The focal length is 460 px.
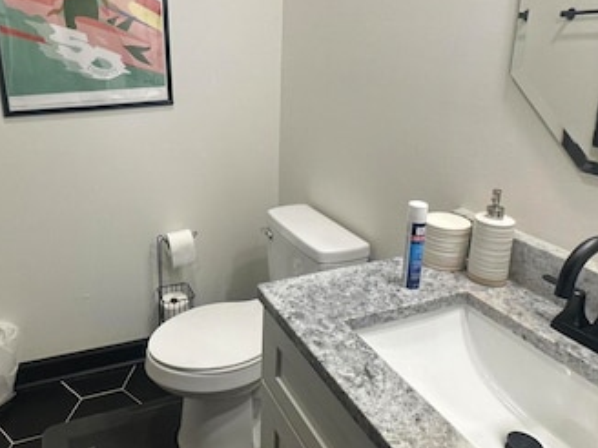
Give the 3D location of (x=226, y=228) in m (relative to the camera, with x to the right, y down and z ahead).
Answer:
(-0.36, 0.01, 2.17)

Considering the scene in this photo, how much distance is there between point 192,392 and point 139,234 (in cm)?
74

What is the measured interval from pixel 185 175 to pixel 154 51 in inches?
21.6

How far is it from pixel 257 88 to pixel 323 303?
1.24 meters

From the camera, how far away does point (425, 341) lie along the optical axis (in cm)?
111

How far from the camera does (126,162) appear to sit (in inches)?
71.8

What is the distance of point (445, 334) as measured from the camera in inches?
44.6

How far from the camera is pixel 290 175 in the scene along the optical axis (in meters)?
2.10

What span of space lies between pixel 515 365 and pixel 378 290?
0.28 m

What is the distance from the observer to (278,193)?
7.34 feet

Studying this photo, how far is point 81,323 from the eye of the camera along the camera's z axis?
200cm

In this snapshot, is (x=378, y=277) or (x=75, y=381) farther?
(x=75, y=381)

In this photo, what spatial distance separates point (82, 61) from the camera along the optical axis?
1.59 metres

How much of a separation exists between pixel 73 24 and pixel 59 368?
4.87 ft

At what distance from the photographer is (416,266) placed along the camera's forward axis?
1.13 metres

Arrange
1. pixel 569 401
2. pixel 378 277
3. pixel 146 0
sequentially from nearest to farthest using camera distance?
pixel 569 401, pixel 378 277, pixel 146 0

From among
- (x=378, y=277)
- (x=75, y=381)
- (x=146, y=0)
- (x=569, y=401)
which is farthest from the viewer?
(x=75, y=381)

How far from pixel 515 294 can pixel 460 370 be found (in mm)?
208

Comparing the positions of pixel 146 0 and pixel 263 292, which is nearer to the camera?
pixel 263 292

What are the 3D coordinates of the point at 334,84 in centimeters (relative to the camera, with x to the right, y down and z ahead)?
(12, -52, 168)

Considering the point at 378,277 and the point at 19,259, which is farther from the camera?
the point at 19,259

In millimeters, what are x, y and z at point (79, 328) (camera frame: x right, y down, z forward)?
(-989, 457, 2005)

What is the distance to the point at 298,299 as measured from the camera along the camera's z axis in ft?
3.47
